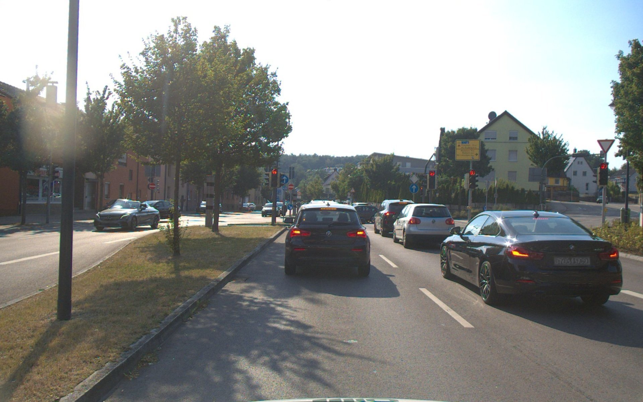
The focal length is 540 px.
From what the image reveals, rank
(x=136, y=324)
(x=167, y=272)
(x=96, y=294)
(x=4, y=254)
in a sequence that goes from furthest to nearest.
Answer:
1. (x=4, y=254)
2. (x=167, y=272)
3. (x=96, y=294)
4. (x=136, y=324)

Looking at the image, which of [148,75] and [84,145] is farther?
[84,145]

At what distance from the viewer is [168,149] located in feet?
38.9

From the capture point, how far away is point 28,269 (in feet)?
37.7

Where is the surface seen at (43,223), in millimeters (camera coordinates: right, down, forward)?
(-16224, 1406, 30969)

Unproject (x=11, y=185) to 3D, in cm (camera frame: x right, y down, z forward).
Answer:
(-2103, -79, 3605)

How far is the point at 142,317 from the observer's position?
6.28 metres

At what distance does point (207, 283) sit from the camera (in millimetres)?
8975

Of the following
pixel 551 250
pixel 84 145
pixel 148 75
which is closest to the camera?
pixel 551 250

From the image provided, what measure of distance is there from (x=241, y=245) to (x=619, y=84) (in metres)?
16.0

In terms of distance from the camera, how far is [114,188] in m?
52.1

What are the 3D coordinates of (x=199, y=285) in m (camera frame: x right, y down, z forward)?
(-2.05, 1.35, 8.68)

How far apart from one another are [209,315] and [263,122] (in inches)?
619

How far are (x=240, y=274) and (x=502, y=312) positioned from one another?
5.45 meters

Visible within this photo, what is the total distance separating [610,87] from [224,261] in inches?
694

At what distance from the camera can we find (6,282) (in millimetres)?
9591

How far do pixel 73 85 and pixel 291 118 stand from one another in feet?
56.6

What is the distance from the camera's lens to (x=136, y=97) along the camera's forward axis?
11.6m

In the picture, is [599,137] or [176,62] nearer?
[176,62]

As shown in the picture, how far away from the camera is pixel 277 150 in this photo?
2268 centimetres

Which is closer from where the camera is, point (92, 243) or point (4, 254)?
point (4, 254)

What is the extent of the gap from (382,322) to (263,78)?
16.6 metres

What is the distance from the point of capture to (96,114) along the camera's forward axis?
35.7 metres
